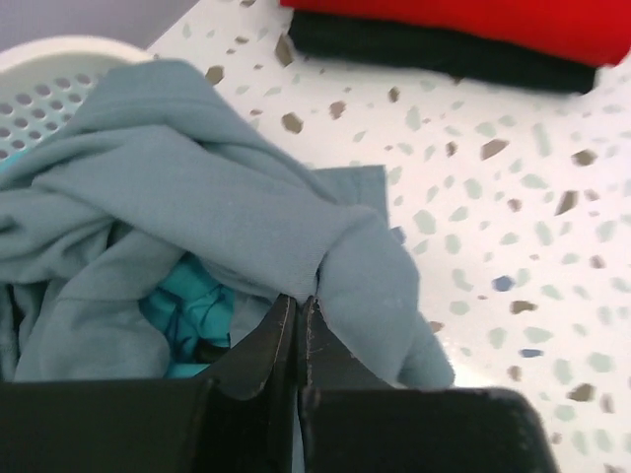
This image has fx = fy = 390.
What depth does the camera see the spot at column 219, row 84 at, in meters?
Its depth is about 0.31 m.
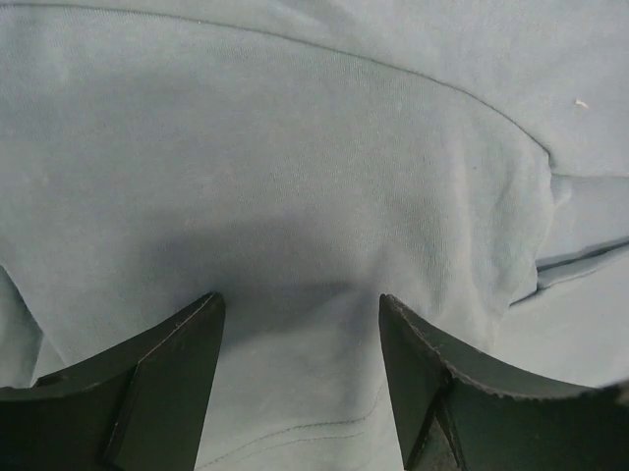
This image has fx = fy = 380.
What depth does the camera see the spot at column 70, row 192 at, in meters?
Its depth is about 0.12 m.
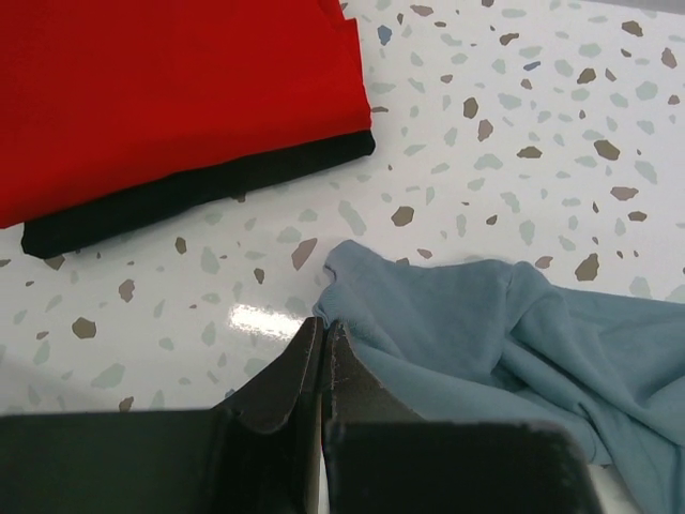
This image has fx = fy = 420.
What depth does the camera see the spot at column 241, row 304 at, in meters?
Its depth is about 0.30 m.
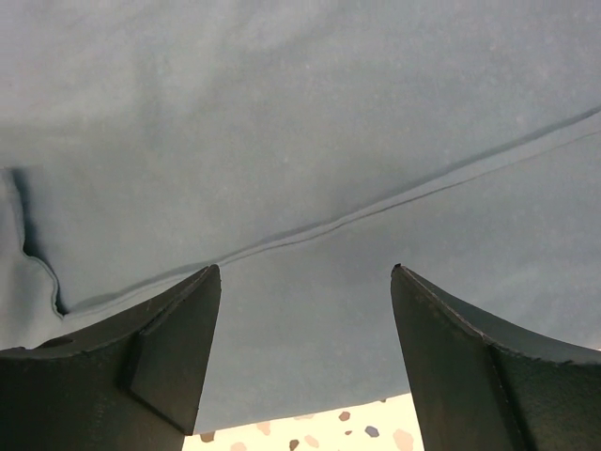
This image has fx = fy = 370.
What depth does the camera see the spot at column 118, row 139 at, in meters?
Its depth is about 0.24 m.
